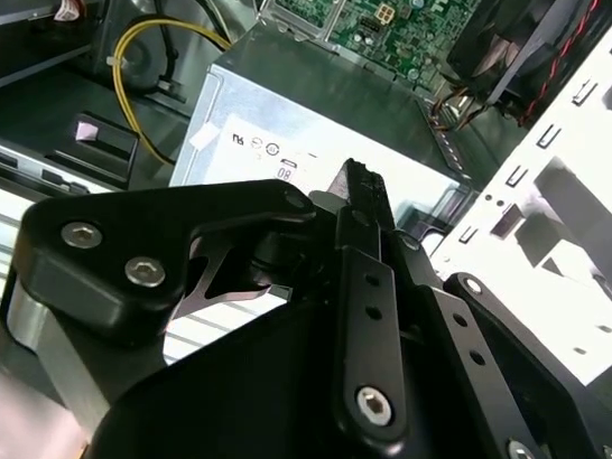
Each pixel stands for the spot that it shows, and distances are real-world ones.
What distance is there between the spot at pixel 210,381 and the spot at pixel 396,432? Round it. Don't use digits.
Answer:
three centimetres
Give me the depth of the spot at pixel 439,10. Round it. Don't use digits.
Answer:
thirty centimetres
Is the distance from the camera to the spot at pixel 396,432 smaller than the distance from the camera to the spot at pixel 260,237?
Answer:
yes
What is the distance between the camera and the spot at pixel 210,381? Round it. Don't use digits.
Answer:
seven centimetres
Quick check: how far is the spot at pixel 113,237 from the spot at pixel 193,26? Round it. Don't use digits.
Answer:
twenty-five centimetres
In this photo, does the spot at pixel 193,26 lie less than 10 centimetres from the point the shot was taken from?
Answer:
no
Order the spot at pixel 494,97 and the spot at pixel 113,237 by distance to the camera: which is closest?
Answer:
the spot at pixel 113,237
